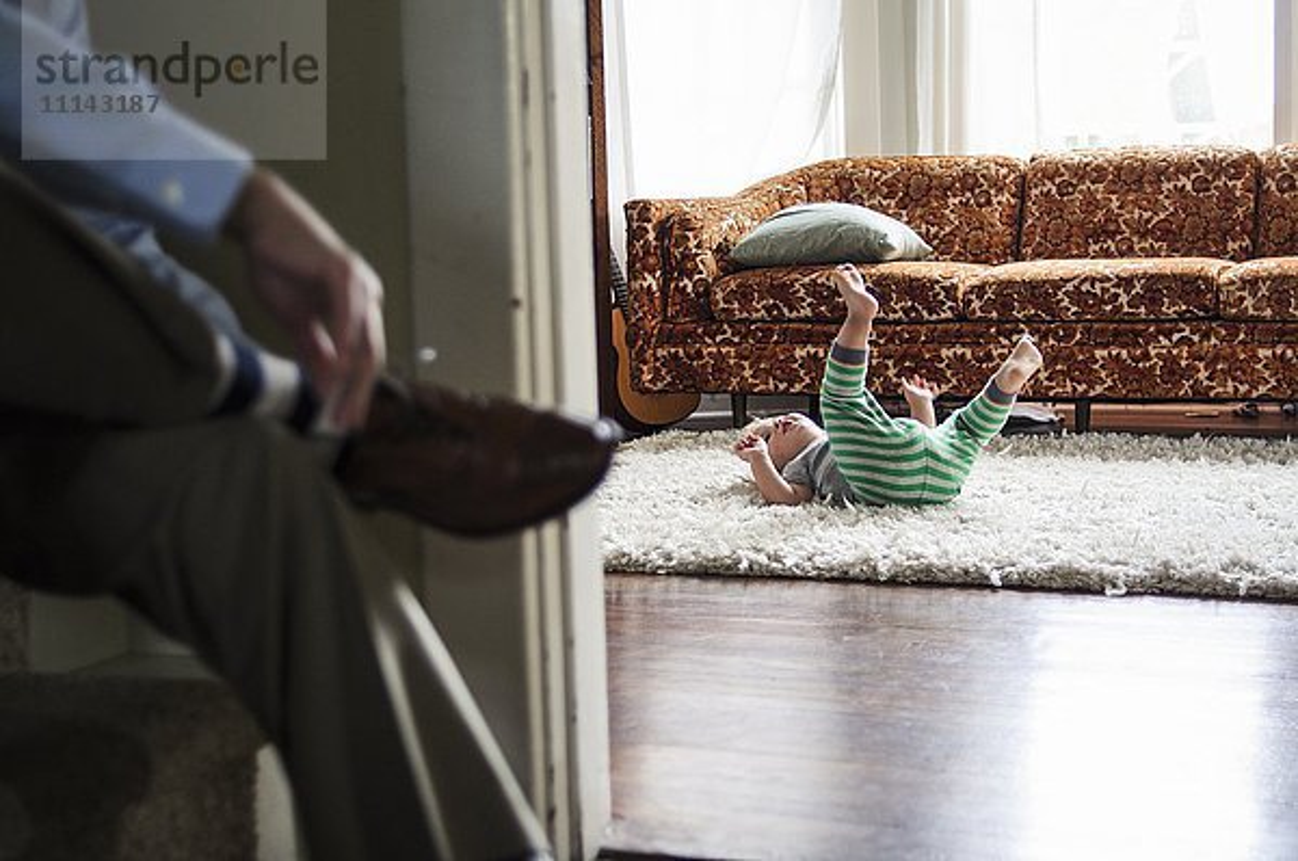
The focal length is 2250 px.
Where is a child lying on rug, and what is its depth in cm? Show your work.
Position in the image: (875, 433)
Edge pixels: (743, 459), (1039, 366)
Apparent span = sqrt((1039 - 743)^2 + (459 - 366)^2) = 310 px
Actual span ≈ 56.0 cm
Depth = focal length * actual span / apparent span = 2250 * 56.0 / 310 = 406.5 cm
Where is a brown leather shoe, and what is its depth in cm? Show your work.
Position in the image: (472, 459)
Edge pixels: (342, 453), (606, 466)
Apparent span = sqrt((606 - 342)^2 + (466 - 453)^2) = 264 px
Actual span ≈ 29.4 cm
Depth = focal length * actual span / apparent span = 2250 * 29.4 / 264 = 250.6 cm
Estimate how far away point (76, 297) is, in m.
2.440
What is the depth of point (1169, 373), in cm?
492.0
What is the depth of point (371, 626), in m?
2.448
